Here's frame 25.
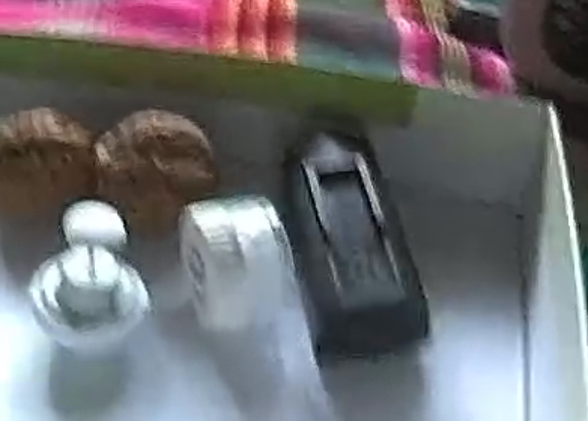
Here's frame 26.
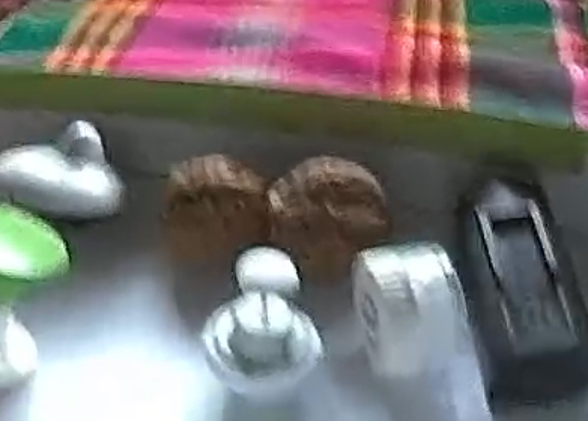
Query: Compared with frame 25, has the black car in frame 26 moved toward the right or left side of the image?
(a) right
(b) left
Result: (a)
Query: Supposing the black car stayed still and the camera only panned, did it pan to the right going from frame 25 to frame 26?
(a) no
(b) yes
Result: (a)
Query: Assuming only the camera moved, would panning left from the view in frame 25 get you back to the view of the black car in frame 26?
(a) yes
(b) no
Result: (a)
